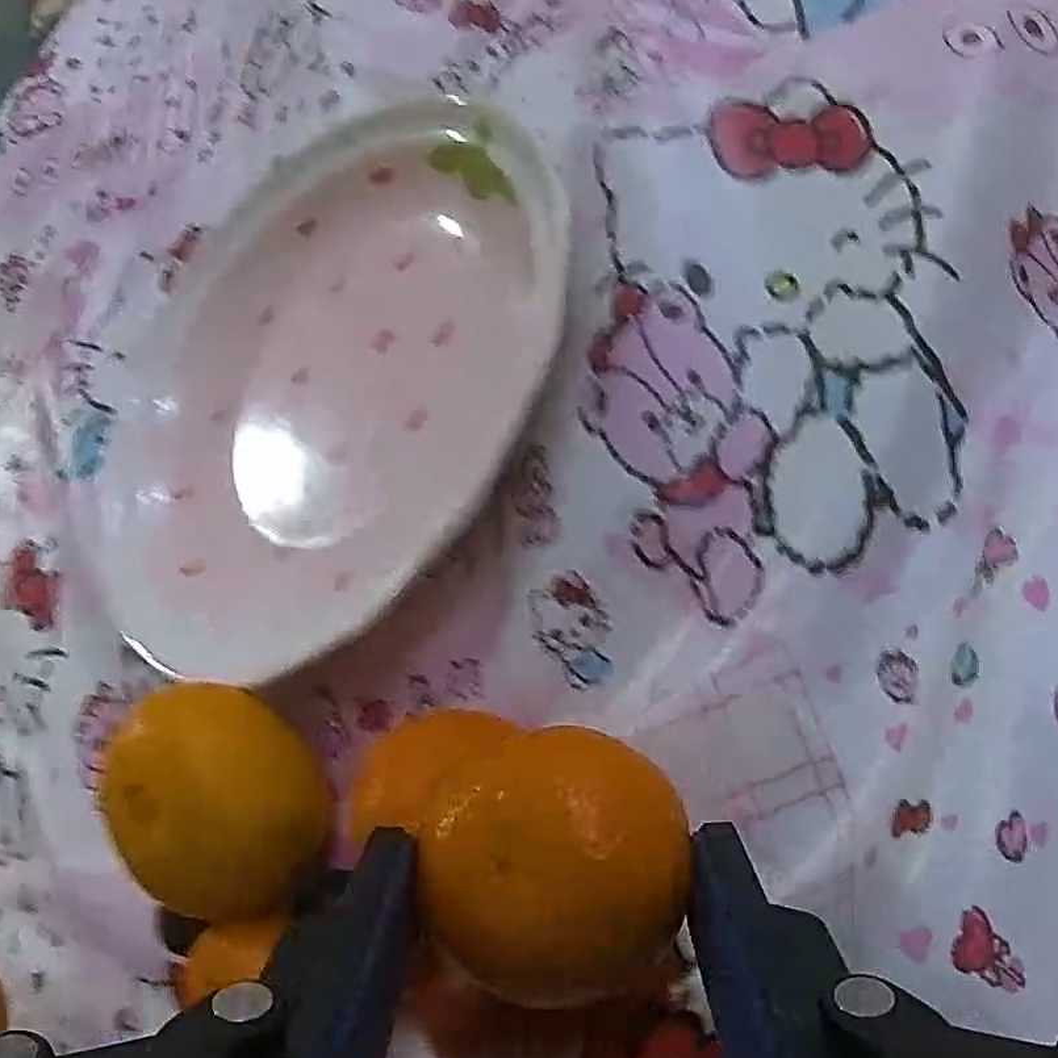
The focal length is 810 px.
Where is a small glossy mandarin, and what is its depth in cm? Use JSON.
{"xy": [553, 868], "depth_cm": 10.3}
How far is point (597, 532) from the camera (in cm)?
17.5
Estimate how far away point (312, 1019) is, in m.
0.074
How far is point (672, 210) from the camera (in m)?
0.180
